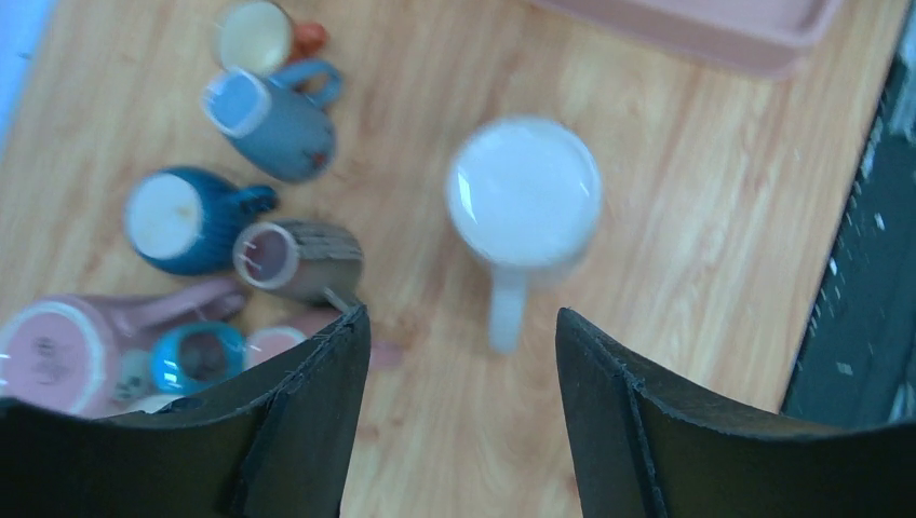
Say someone nudges the pink tray @ (755, 37) straight toward the middle of the picture. Would it slide left or right?
[a] right
[b] left
[b] left

If a grasp were aimed at the exact centre of this view, on which side of the gripper would the pink tray @ (755, 37) be, right or left?
[a] left
[b] right
[b] right

Looking at this photo directly, which side of the picture is the pink mug @ (78, 340) on, left or right?
[a] left
[b] right
[a] left

